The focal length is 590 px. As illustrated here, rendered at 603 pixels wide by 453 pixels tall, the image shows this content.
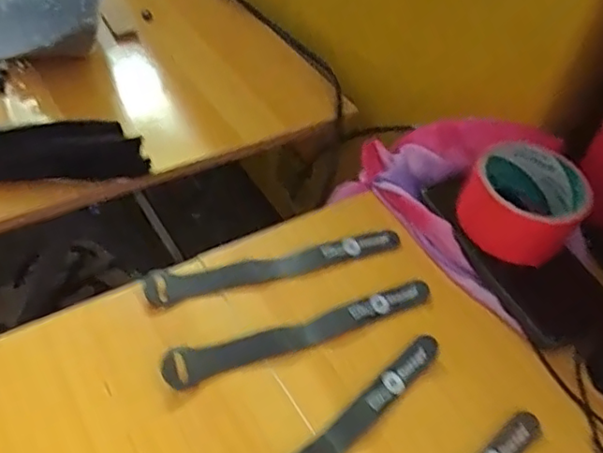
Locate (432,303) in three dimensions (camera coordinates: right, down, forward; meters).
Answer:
(0.095, 0.056, 0.432)

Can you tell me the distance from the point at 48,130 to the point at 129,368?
0.863 ft

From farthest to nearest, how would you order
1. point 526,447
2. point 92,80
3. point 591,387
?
1. point 92,80
2. point 591,387
3. point 526,447

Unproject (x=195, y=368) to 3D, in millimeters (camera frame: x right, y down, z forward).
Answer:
(-67, 90, 375)

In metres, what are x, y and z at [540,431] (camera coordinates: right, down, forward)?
(0.149, 0.128, 0.370)

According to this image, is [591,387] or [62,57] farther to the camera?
[62,57]

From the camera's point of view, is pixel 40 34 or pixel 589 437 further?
pixel 40 34

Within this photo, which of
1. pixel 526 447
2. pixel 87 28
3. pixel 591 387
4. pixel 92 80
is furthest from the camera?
pixel 92 80

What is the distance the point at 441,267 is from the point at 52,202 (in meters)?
0.346

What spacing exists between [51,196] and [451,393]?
386mm

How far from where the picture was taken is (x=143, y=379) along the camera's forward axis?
36.4cm

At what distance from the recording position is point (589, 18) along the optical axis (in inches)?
26.66

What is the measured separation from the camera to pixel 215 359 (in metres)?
0.382

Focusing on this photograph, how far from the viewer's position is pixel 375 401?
0.372 metres

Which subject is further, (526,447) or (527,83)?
(527,83)

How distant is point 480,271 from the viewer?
0.451m

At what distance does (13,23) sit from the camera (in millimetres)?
642

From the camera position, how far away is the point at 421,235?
47.0 cm

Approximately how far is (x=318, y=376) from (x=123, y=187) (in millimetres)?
289

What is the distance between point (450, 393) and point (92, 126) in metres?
0.371

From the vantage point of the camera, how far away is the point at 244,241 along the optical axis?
45.9cm

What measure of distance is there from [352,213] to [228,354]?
0.161 metres

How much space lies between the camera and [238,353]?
1.274ft
